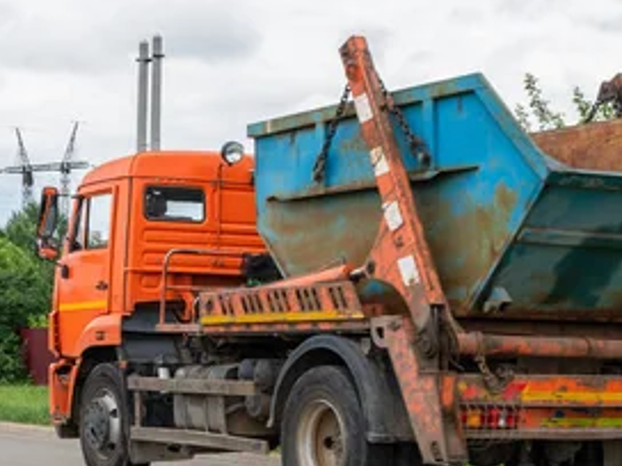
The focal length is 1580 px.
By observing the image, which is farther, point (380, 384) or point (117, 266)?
point (117, 266)

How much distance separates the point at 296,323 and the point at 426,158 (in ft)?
5.40

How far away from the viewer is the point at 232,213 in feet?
46.5

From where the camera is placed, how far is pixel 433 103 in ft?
34.6

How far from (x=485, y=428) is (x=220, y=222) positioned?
15.3 feet

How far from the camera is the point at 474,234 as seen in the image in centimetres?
1024

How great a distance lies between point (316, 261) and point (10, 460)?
658 cm

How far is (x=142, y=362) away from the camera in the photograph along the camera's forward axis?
13546mm

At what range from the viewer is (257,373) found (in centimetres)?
1197

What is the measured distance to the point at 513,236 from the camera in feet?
32.6

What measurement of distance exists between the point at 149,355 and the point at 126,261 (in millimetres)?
862

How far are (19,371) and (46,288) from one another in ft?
7.83

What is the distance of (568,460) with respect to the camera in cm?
1153

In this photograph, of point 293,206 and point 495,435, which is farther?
point 293,206

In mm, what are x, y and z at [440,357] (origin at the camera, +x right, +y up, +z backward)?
(831, -802, -10134)

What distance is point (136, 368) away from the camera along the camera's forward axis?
13558 mm

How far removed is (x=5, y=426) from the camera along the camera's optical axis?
25.0 metres

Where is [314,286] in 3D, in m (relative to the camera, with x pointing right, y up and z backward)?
(0.02, -0.38, -11.14)

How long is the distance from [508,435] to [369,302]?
1396 mm

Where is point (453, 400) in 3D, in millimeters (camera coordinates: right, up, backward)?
(903, -1062, -9945)
